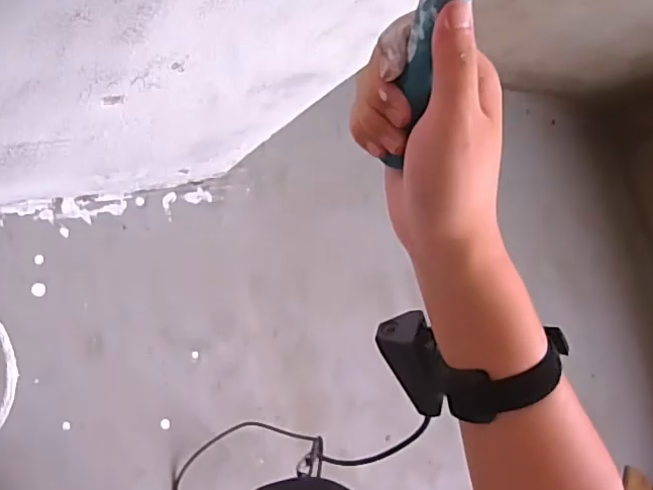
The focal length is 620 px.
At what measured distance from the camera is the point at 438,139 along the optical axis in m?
0.281

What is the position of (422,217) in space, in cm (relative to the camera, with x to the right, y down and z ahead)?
(4.7, -1.4, 30.2)

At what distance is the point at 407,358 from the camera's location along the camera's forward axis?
0.378m

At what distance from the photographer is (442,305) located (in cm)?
33.7

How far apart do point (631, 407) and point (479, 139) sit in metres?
1.417

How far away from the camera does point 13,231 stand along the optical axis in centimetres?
71.2

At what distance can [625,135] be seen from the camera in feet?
5.561

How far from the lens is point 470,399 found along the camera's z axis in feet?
1.139

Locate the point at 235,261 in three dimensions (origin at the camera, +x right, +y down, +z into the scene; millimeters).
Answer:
(-132, 23, 898)

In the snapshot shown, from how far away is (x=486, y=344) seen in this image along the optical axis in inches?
12.92

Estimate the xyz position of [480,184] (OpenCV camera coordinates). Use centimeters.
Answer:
(7.5, -3.1, 29.9)

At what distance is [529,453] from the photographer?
34.1cm

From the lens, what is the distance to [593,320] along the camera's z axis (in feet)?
4.513
